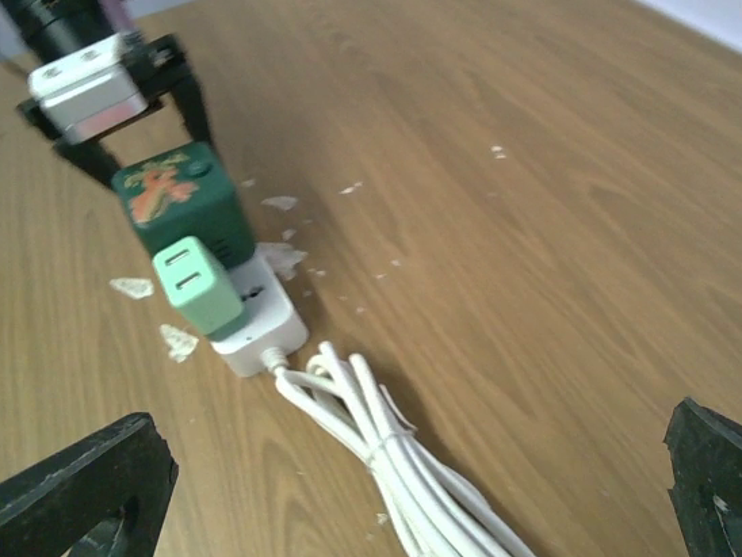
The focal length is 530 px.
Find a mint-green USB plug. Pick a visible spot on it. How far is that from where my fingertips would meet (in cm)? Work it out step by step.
Where the fingertips would meet: pixel (419, 441), depth ≈ 9.6 cm
Mint-green USB plug: pixel (195, 283), depth ≈ 26.5 cm
Ahead = object depth − fingertip depth = 26.5 − 9.6 = 16.9 cm
Right of the fingertips ≈ -11.1 cm
Down from the fingertips ≈ -2.1 cm
Total distance = √(ahead² + right² + down²) = √(16.9² + (-11.1)² + (-2.1)²) = 20.3 cm
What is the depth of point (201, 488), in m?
0.275
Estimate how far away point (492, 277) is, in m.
0.345
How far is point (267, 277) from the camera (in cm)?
31.9
